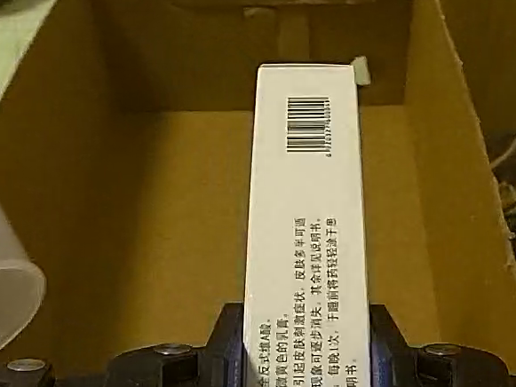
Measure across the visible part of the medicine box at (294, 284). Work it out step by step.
Real span ~ 2.5 cm
Edges: (244, 284), (368, 284)
Span in the image = 368 - 244 = 124 px
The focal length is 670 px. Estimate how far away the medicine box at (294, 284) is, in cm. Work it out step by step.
Distance from the camera = focal length * real span / span in the image = 670 * 2.5 / 124 = 13.5 cm
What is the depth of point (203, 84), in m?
0.45
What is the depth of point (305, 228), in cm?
13.8
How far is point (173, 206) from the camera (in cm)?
40.8
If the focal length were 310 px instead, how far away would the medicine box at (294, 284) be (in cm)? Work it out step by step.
Distance from the camera = focal length * real span / span in the image = 310 * 2.5 / 124 = 6.2 cm
